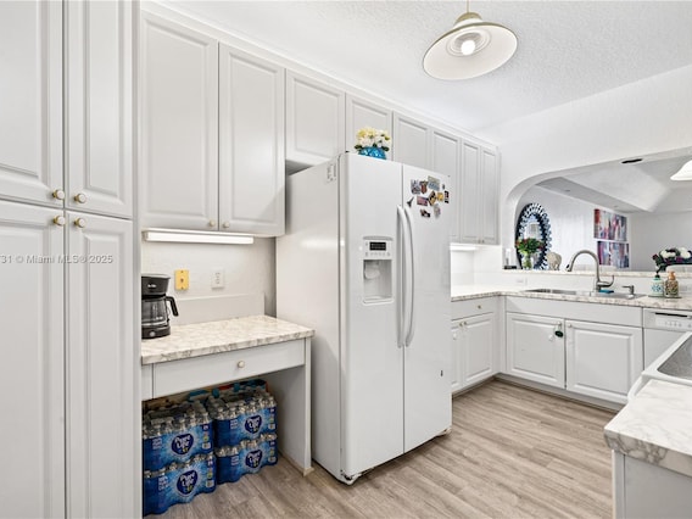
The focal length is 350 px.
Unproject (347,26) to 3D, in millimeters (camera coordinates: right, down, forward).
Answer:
(12, -1497, 2221)

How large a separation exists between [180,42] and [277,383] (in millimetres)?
1996

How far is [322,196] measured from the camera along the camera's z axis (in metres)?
1.95

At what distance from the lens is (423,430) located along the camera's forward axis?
2119mm

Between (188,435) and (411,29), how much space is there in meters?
2.72

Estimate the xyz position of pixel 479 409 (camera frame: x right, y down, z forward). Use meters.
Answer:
(1.05, 1.18, 2.72)

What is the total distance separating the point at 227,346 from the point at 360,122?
70.3 inches

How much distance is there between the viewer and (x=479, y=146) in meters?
3.59

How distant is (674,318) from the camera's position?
2327 mm

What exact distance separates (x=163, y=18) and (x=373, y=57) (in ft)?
4.68

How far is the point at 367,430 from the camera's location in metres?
1.84

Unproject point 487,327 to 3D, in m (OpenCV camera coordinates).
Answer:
(1.27, 0.61, 3.10)

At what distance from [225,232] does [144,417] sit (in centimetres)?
107

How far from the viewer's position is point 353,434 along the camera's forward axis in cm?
179

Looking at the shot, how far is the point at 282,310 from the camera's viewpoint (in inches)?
90.3

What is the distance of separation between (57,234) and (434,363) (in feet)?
6.48

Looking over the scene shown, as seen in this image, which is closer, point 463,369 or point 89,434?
point 89,434

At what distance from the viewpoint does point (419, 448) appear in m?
2.17

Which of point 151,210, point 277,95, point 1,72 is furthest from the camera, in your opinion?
point 277,95

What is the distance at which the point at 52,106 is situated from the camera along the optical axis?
1.04 m

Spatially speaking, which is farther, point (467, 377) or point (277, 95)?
point (467, 377)

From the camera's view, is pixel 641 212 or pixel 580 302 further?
pixel 641 212

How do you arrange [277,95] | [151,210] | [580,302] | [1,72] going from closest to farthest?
[1,72] → [151,210] → [277,95] → [580,302]
